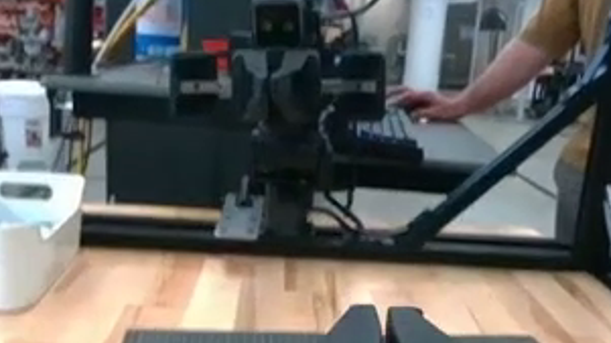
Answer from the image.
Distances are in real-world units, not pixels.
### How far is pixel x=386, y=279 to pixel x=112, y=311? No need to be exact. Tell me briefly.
Between pixel x=386, y=279 and pixel x=112, y=311, the distance is 0.25 meters.

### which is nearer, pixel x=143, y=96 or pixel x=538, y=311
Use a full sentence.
Of pixel x=143, y=96 and pixel x=538, y=311, the camera is closer to pixel x=538, y=311.

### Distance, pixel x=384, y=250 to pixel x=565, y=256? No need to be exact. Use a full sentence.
Taking depth into account, pixel x=384, y=250 and pixel x=565, y=256 are 0.20 meters apart.

